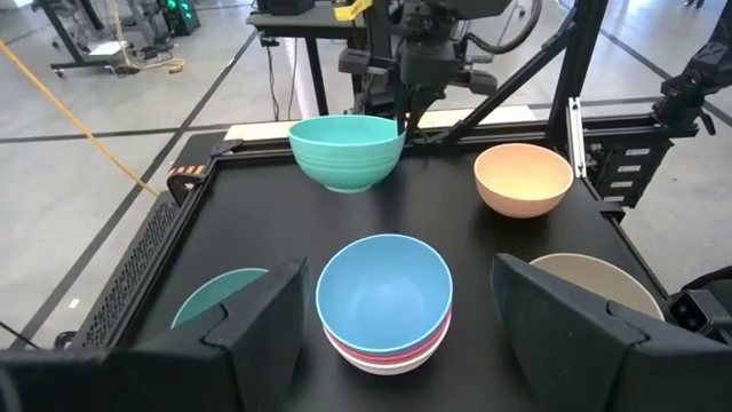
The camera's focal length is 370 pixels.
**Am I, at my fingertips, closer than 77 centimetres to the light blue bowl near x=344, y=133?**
yes

